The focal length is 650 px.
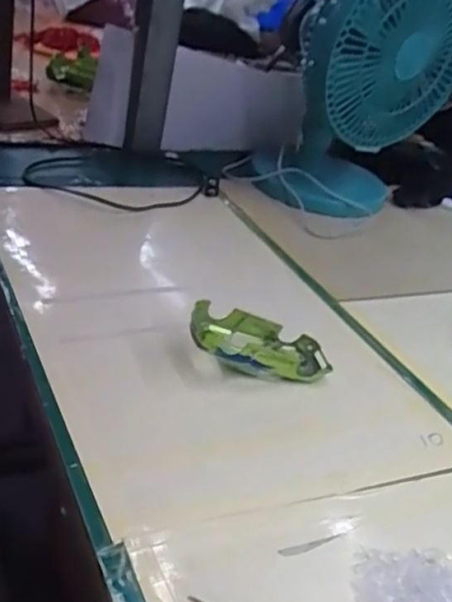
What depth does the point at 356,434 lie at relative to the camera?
0.530m

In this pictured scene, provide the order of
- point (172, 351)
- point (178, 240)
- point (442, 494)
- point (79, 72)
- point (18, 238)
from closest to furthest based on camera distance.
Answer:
point (442, 494), point (172, 351), point (18, 238), point (178, 240), point (79, 72)

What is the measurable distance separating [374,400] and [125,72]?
581mm

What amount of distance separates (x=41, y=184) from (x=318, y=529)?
0.556 m

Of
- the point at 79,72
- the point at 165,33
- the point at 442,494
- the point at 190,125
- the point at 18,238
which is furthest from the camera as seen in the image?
the point at 79,72

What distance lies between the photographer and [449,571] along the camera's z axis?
0.425m

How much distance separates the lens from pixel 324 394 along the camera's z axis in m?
0.565

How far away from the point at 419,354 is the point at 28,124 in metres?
0.640

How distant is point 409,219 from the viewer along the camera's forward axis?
3.119 feet

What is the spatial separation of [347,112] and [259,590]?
0.638 meters

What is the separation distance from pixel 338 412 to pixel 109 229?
1.122 ft

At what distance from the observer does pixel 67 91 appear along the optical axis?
3.636ft

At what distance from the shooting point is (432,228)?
94.2cm

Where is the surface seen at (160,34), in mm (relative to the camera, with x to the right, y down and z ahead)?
(-89, -346, 874)

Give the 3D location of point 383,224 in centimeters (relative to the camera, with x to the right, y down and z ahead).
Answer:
(20.5, -9.8, 90.3)

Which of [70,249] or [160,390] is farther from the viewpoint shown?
[70,249]

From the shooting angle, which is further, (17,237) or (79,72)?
(79,72)

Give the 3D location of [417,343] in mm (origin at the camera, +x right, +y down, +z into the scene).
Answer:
(188, 44, 668)

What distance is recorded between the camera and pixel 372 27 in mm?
792

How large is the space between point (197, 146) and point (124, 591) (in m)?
0.745

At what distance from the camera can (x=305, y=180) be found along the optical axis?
0.928 metres

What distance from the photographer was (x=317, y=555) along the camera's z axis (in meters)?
0.418

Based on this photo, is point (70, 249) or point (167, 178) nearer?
point (70, 249)
